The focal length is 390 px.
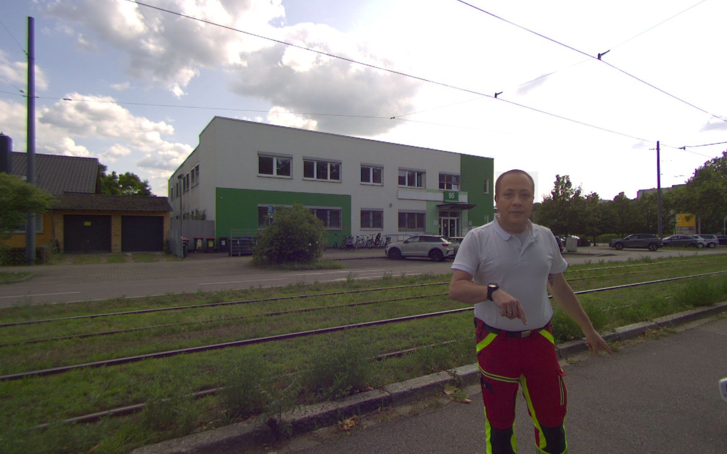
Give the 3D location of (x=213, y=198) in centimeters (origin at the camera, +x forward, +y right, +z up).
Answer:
(2737, -1063, 193)

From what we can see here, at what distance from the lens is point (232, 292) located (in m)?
8.86

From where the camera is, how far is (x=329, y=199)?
32113mm

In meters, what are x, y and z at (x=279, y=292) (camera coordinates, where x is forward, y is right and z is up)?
(8.99, -1.95, -1.46)

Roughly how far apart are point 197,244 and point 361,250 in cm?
1102

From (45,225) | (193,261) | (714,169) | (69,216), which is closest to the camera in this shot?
(193,261)

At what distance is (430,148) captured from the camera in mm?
38088

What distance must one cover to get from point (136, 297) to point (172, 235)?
1717cm

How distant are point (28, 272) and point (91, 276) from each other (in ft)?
9.53

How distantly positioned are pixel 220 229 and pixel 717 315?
26.3 metres

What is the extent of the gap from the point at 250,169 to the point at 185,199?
13412mm

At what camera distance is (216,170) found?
1073 inches

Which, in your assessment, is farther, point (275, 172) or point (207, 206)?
point (275, 172)

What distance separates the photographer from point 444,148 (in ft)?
128

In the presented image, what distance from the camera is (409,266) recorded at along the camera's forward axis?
661 inches

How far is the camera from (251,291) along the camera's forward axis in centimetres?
887

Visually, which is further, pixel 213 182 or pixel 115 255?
pixel 213 182

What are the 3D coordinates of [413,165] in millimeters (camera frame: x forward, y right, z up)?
(36929, 4770, 5612)

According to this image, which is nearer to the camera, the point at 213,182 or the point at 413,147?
the point at 213,182

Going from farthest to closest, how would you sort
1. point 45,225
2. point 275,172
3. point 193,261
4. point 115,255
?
point 275,172
point 45,225
point 115,255
point 193,261

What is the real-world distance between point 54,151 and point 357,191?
981 inches

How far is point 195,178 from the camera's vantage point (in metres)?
34.6

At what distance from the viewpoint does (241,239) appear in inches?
946
